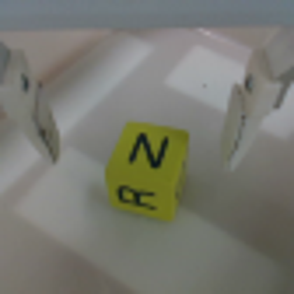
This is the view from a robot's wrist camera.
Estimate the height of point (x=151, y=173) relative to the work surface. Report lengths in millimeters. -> It's 35 mm up.
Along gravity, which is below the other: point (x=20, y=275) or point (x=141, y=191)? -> It's point (x=20, y=275).
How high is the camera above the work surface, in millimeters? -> The camera is at 181 mm.
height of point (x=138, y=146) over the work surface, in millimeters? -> It's 35 mm up.
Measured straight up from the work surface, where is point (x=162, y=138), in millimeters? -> Its height is 36 mm.
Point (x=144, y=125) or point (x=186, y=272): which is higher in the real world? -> It's point (x=144, y=125).
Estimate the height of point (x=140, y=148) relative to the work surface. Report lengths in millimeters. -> Its height is 35 mm.
